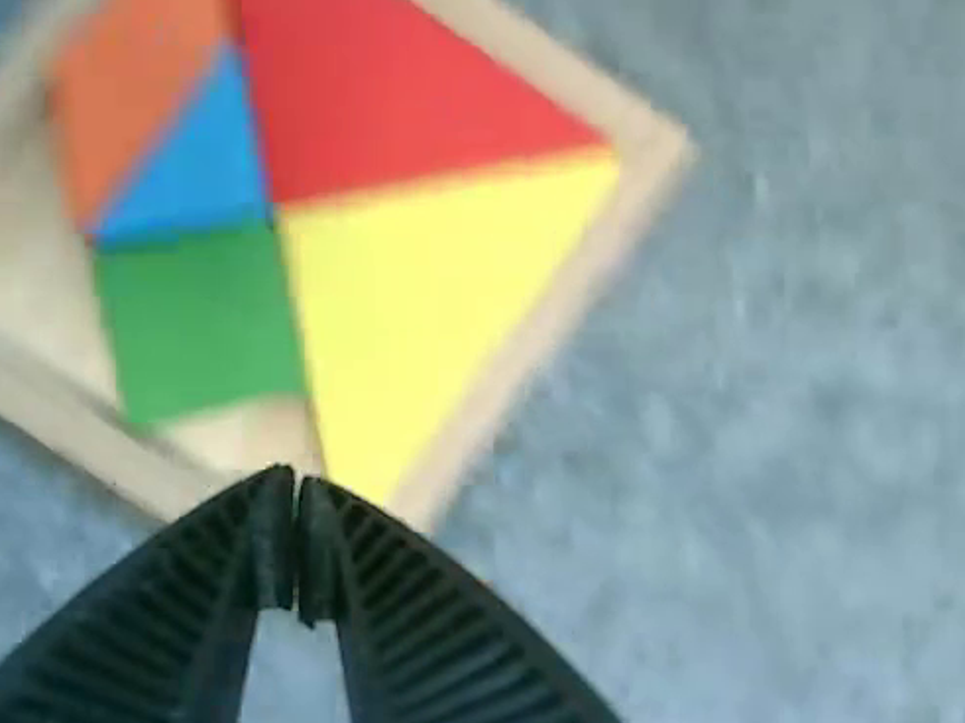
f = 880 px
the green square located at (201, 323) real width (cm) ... 3
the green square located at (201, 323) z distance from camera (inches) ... 7
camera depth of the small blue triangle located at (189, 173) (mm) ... 169
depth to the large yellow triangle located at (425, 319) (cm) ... 17
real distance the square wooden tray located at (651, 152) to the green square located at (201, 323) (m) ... 0.09
